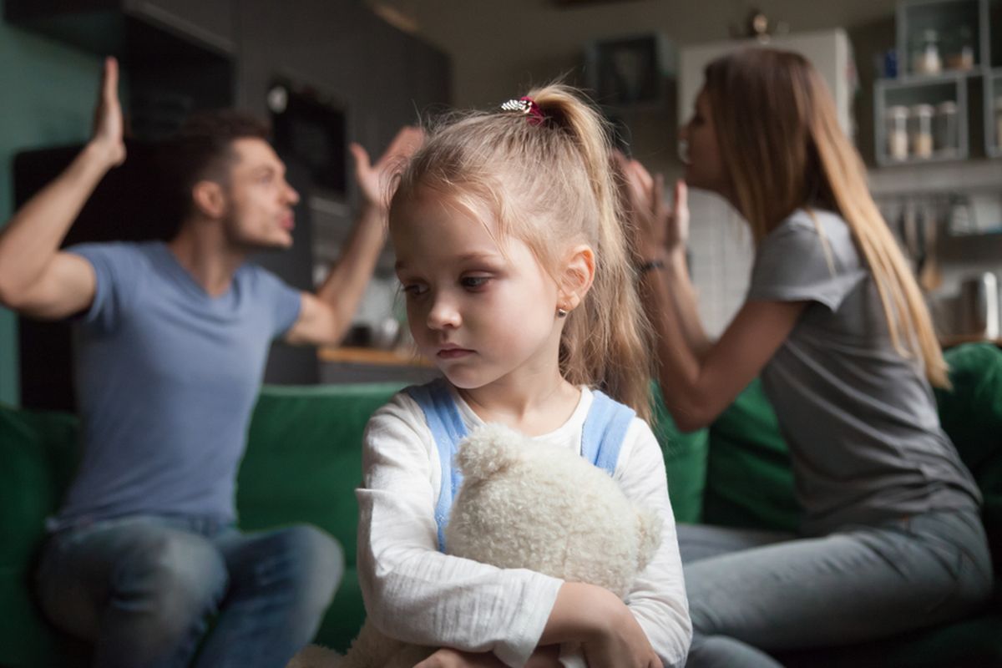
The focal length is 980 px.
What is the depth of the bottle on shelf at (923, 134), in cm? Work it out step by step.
Endpoints: (922, 103), (921, 159)
Physical size ≈ 26.1 cm
Size in pixels = √((922 − 921)² + (159 − 103)²) = 56 px
Distance from the camera = focal length × physical size / size in pixels = 980 × 26.1 / 56 = 456.8 cm
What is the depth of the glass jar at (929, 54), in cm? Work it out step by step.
Endpoints: (928, 28), (928, 75)
Physical size ≈ 21.6 cm
Size in pixels = 75 − 28 = 47 px
Distance from the camera = focal length × physical size / size in pixels = 980 × 21.6 / 47 = 450.4 cm
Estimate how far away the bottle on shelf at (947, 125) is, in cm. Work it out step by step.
Endpoints: (946, 100), (946, 157)
Physical size ≈ 26.4 cm
Size in pixels = 157 − 100 = 57 px
Distance from the camera = focal length × physical size / size in pixels = 980 × 26.4 / 57 = 453.9 cm
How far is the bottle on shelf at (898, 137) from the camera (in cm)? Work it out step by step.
Endpoints: (897, 105), (897, 161)
Physical size ≈ 26.6 cm
Size in pixels = 161 − 105 = 56 px
Distance from the camera = focal length × physical size / size in pixels = 980 × 26.6 / 56 = 465.5 cm
